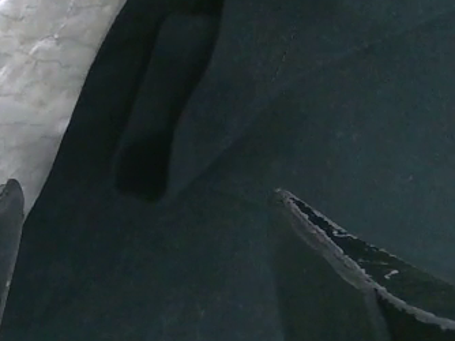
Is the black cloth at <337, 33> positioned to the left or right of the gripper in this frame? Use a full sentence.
In this image, the black cloth at <337, 33> sits on the gripper's right.
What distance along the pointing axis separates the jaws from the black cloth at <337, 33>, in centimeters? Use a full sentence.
The remaining forward travel before the fingers are even with the black cloth at <337, 33> is 6 centimetres.
